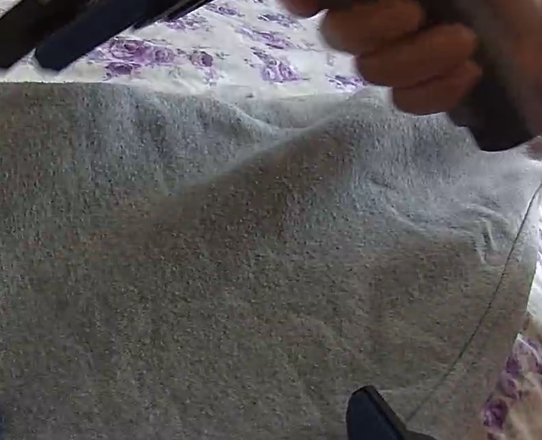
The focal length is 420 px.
Distance from camera to the point at 484,105: does it exceed 31 cm? Write 1 for yes and 0 for no. 0
Work out how far the point at 443,382 is from the camera's viewpoint. Give it in centimetres. around 14.5 cm
Depth to the point at 62,246, please. Give it in centimetres. around 12.4 cm
Let me know the depth of the point at 214,185. Give it in centimetres. around 17.7 cm
Estimate the distance from the camera to the point at 260,179. Give it in centimetres. around 18.8 cm
Taking depth into account, what's the distance between the point at 248,433 and the point at 484,105 (centimetres)? around 14.0 cm
Please report the distance between the lens and the point at 196,403. Give it in centimetres. around 11.0 cm
